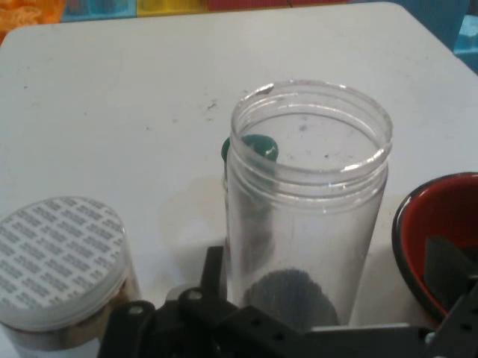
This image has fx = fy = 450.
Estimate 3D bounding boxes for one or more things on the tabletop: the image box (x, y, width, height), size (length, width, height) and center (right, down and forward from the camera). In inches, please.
1. clear plastic jar: [227, 81, 165, 251]; [2.5, 2.3, 6.9]; [1.1, 1.7, 9.0] in

